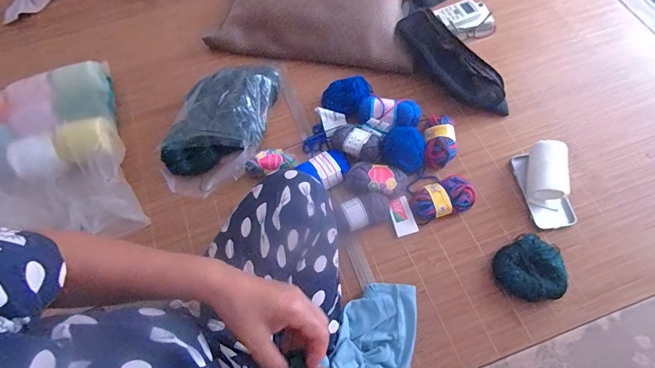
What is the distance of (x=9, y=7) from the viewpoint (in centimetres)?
94.7

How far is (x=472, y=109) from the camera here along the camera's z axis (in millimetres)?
748

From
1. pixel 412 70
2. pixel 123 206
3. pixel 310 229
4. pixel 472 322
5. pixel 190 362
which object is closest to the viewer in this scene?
pixel 190 362

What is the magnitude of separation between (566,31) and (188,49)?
90.4cm

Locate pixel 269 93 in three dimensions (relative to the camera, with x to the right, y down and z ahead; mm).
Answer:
(-120, -187, 734)

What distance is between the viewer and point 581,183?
2.209ft

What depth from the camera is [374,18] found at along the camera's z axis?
0.790m

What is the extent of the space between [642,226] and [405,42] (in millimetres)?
571

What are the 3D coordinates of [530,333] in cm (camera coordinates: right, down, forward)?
(32.5, 24.1, 57.0)

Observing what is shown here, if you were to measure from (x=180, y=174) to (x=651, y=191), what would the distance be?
88.9cm

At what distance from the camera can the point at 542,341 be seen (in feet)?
1.856

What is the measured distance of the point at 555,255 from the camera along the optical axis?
0.587 m

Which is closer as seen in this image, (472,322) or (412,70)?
(472,322)

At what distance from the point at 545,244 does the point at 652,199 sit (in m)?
0.247

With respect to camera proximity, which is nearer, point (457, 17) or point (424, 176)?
point (424, 176)

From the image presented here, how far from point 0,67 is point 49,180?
1.393ft

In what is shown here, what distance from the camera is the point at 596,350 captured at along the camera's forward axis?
0.556 metres

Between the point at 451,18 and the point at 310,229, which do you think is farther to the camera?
the point at 451,18

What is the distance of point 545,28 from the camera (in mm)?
850

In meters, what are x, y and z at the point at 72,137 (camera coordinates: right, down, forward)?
(-0.476, -0.087, 0.665)

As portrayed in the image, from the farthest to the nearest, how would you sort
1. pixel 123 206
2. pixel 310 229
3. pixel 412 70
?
pixel 412 70, pixel 123 206, pixel 310 229

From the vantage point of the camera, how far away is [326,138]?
72.2cm

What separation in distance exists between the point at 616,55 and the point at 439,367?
79.4 cm
